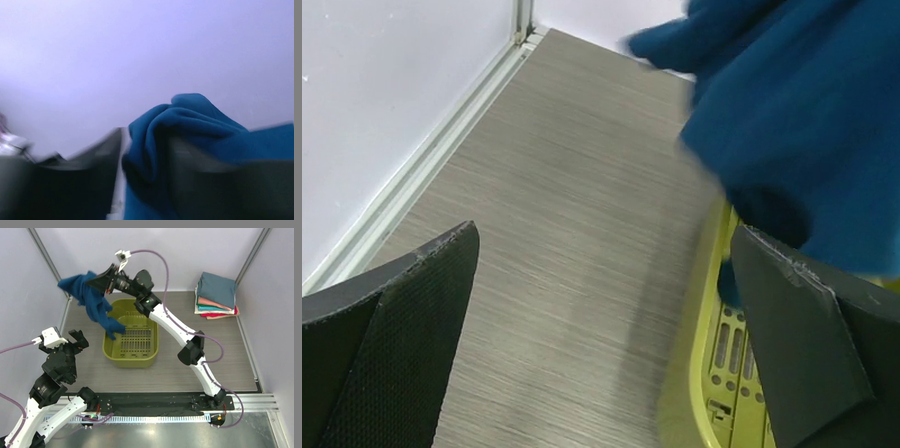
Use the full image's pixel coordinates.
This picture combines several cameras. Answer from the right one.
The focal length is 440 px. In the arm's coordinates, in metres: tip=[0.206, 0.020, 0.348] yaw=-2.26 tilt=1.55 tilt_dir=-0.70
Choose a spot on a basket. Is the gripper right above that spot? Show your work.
Basket: at (690, 378)
Spot straight below the gripper: (538, 424)
Error right in the picture ≈ 0.089 m
Error up in the picture ≈ 0.001 m
Picture right, in the arm's axes = (cos(yaw), sin(yaw)) = (cos(-2.26), sin(-2.26)) = (-0.636, -0.772)
Picture up, in the arm's axes = (-sin(yaw), cos(yaw)) = (0.772, -0.636)
Move = error right × picture right + error up × picture up = 0.089 × (-0.636, -0.772) + 0.001 × (0.772, -0.636) = (-0.056, -0.069) m
Goal = tip + move = (0.206, 0.020) + (-0.056, -0.069) = (0.150, -0.049) m
Distance to move = √((-0.056)² + (-0.069)²) = 0.089 m
Lined up (within 0.02 m)? 0.089 ≥ 0.02, so no
